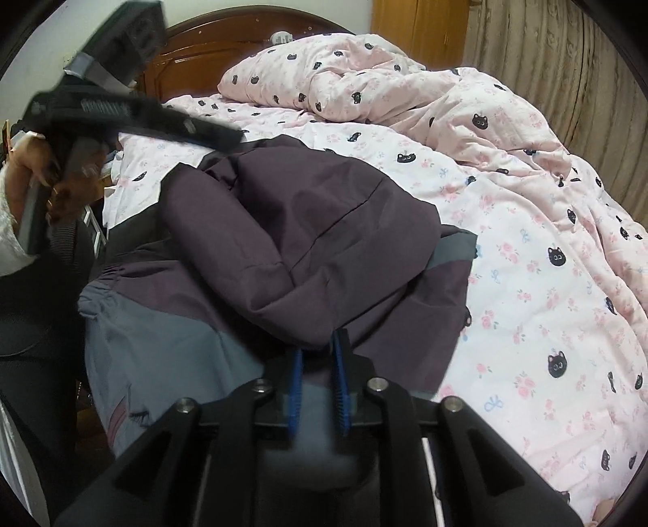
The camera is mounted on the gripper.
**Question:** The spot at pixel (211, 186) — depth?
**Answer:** 14.9 cm.

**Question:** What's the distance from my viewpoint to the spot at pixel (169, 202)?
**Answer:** 13.5 cm.

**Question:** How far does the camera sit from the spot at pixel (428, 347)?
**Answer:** 13.0 cm.

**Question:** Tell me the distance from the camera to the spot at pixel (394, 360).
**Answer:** 12.8 cm.

